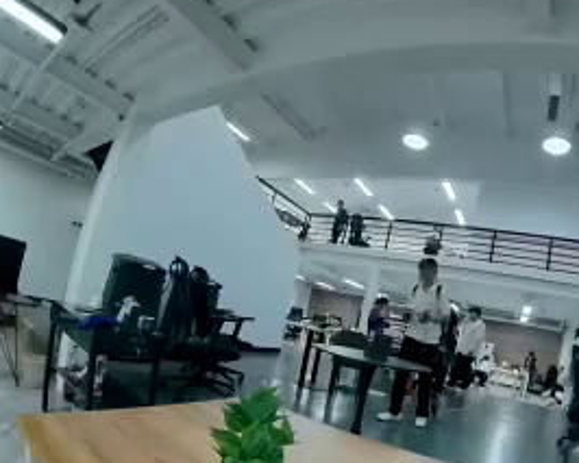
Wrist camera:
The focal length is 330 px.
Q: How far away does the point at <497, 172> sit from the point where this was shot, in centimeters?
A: Approximately 613.8 centimeters.
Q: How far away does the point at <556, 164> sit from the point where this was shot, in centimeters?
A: Approximately 542.7 centimeters.
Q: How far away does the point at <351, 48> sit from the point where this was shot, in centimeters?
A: Approximately 183.2 centimeters.
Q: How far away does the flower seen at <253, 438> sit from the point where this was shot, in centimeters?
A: Approximately 63.2 centimeters.
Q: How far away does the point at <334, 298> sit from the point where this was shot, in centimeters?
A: Approximately 837.0 centimeters.
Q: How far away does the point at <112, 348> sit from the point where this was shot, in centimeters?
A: Approximately 190.6 centimeters.
